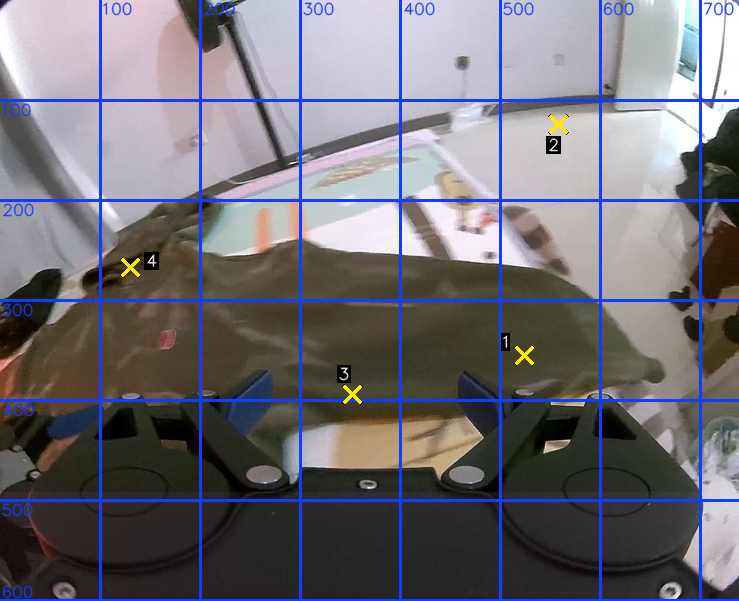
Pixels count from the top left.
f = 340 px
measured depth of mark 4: 20.4 inches
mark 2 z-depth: 62.0 inches
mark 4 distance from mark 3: 19.5 inches
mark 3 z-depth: 12.7 inches
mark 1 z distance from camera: 13.2 inches
